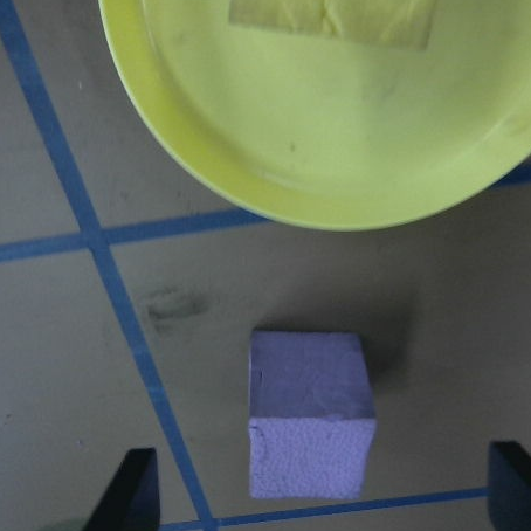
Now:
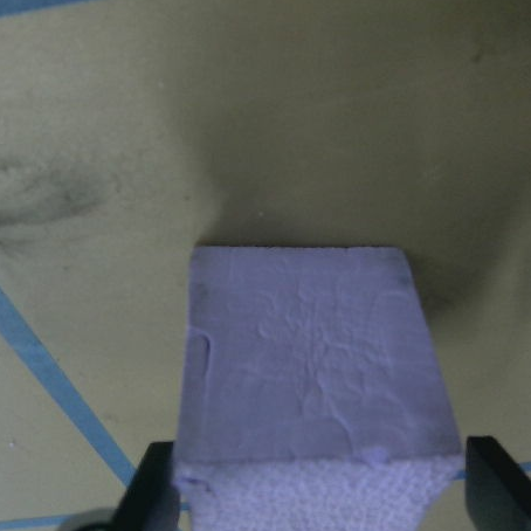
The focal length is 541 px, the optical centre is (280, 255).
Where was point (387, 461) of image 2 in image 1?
[341, 419]
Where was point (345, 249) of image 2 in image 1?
[328, 333]
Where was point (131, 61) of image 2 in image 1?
[233, 248]
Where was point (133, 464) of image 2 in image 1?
[199, 479]
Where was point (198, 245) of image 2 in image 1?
[254, 330]
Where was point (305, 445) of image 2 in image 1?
[305, 412]
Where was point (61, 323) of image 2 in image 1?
[176, 373]
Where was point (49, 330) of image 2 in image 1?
[169, 378]
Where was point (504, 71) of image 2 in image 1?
[393, 252]
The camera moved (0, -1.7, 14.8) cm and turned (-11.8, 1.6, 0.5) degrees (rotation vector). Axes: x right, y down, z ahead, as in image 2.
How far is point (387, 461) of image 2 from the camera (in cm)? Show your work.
Match in image 1: (341, 419)
Lens distortion: small
Corrected for the turn = (341, 419) rotated by (11.8, -1.6, -0.5) degrees = (325, 302)
Parallax in y = 302 - 461 = -159 px
Pixels from centre = 302 - 255 = 47 px
Depth = (focal length * move down - pixels from centre * move ahead) / parallax = (541 * (-1.7) - 47 * 14.8) / (-159) = (-919.7 - 695.6) / (-159) = -1615.3 / (-159) = 10.2 cm
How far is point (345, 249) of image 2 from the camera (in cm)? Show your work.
Match in image 1: (328, 333)
Lens distortion: small
Corrected for the turn = (328, 333) rotated by (11.8, -1.6, -0.5) degrees = (313, 221)
Parallax in x = 313 - 345 = -32 px
Pixels from centre = 313 - 280 = 33 px
Depth = (focal length * move right - pixels from centre * move ahead) / parallax = (541 * 0 - 33 * 14.8) / (-32) = (0 - 488.4) / (-32) = -488.4 / (-32) = 15.3 cm
